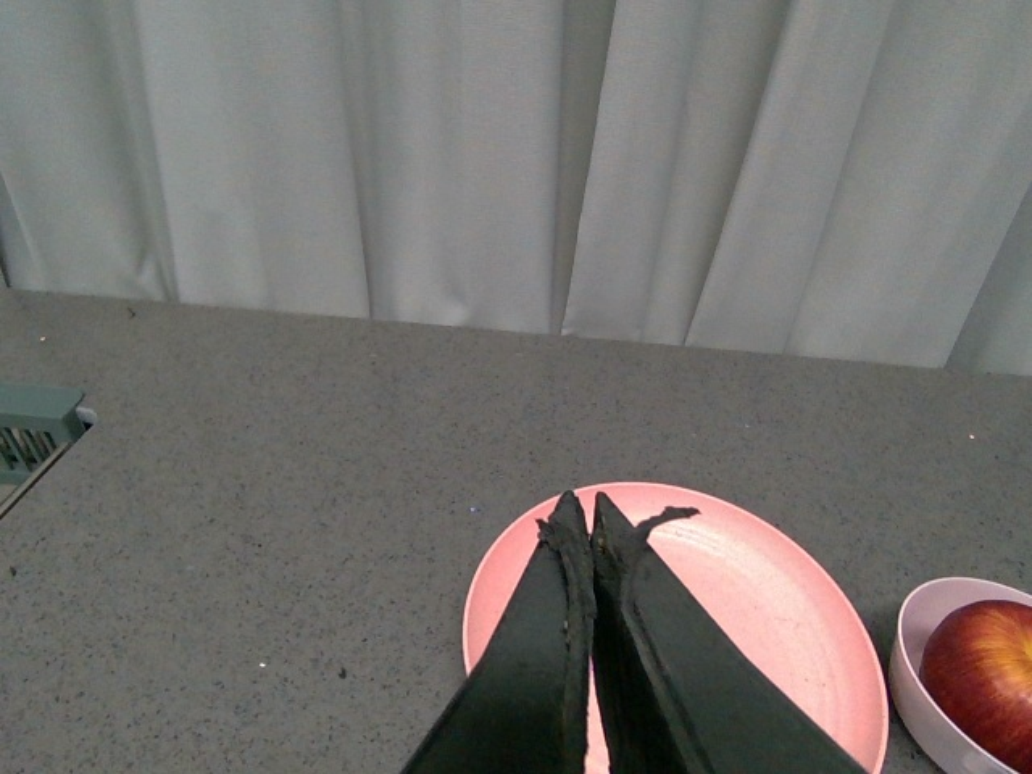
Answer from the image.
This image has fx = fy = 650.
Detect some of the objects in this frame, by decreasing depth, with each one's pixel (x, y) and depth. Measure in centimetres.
pink plate: [776, 603]; 39.5 cm
white and pink bowl: [923, 610]; 37.2 cm
red apple: [976, 665]; 31.3 cm

